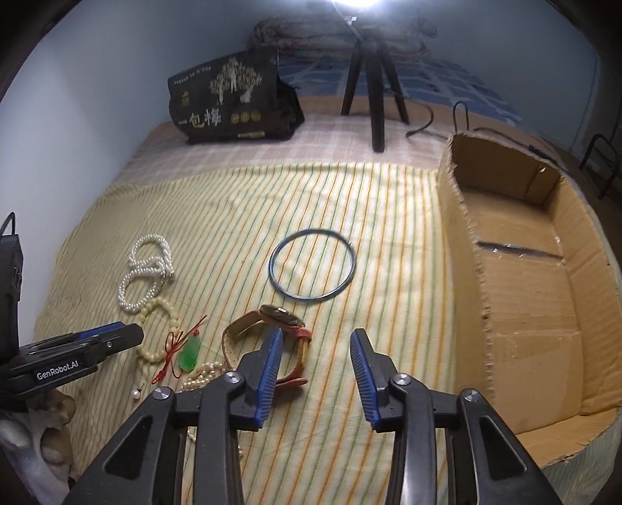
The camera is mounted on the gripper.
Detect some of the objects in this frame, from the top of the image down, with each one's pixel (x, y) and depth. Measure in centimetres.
- black bag: [242, 94], 26.2 cm
- pearl necklace: [161, 269], 21.2 cm
- red strap wristwatch: [291, 326], 15.0 cm
- green jade pendant: [187, 358], 16.3 cm
- pearl necklace: [201, 375], 15.5 cm

